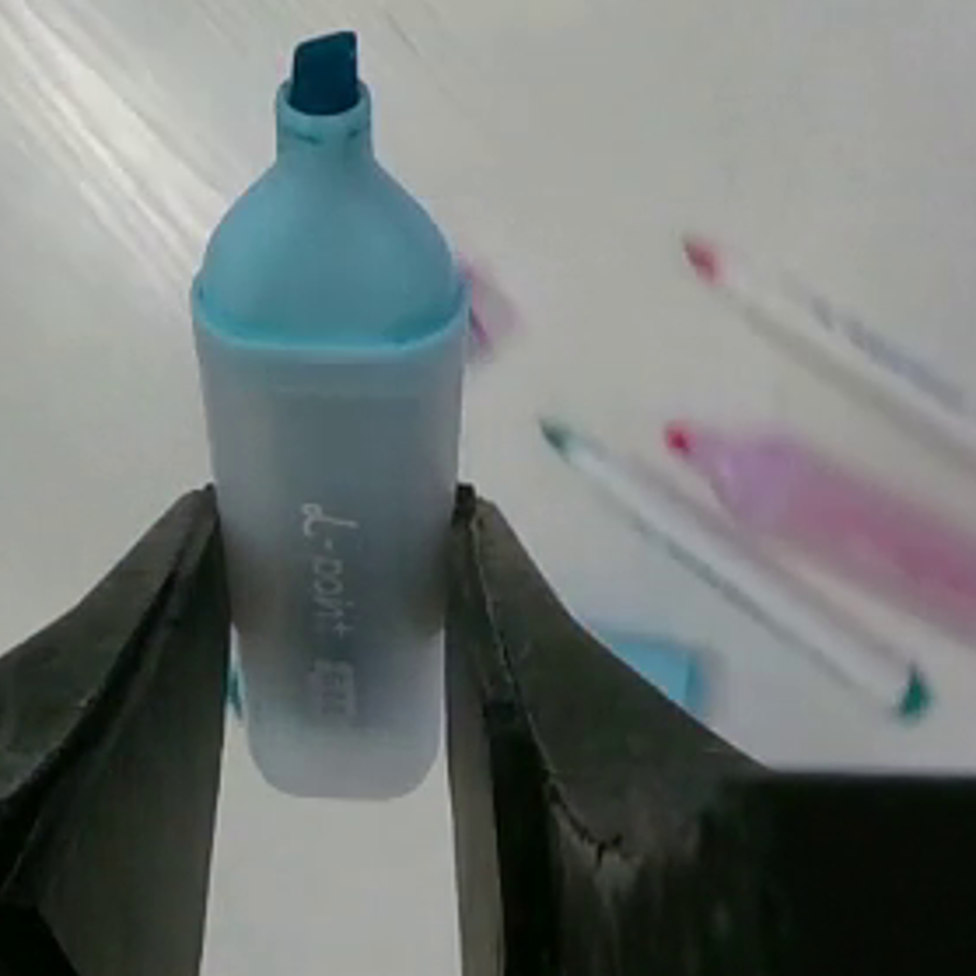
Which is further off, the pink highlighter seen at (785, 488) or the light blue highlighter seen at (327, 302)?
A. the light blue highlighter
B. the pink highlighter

B

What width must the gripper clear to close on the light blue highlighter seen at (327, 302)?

0.023 m

